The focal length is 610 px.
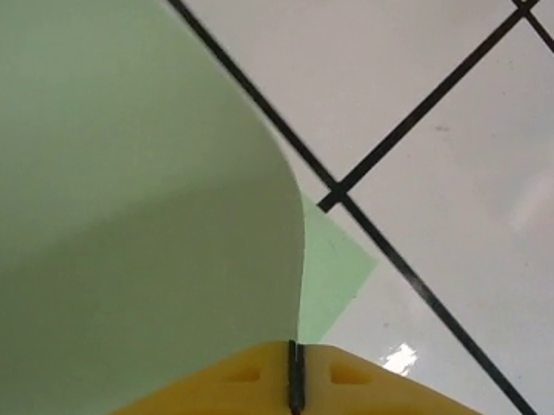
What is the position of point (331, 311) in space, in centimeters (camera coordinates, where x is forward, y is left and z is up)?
(17.5, -1.6, -2.9)

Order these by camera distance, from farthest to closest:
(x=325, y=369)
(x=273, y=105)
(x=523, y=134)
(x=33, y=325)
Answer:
1. (x=523, y=134)
2. (x=273, y=105)
3. (x=33, y=325)
4. (x=325, y=369)

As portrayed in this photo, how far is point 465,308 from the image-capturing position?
188mm

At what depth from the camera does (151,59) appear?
16.7 centimetres

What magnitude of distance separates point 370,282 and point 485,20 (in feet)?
0.326

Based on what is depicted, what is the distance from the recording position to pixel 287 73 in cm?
17.9

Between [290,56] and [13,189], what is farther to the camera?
[290,56]

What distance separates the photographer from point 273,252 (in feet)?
0.560

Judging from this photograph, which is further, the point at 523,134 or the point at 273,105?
the point at 523,134

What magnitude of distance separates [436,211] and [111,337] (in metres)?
0.102

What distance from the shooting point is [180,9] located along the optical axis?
171 millimetres

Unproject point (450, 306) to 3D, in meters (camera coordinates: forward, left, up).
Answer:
(0.187, -0.053, -0.030)

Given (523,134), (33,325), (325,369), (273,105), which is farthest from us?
(523,134)

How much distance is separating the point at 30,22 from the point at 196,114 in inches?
1.96

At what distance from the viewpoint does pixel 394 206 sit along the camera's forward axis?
18.5 centimetres

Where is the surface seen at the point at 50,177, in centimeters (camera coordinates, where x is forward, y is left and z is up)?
(15.6, 5.8, 0.8)

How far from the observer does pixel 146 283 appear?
0.523 ft

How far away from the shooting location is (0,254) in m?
0.151

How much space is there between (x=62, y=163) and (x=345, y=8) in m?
0.097

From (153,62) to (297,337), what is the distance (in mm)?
86

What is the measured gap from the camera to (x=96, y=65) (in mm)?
162

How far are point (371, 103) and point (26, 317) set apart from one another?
11.3 centimetres

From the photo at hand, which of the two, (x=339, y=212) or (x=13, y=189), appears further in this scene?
(x=339, y=212)
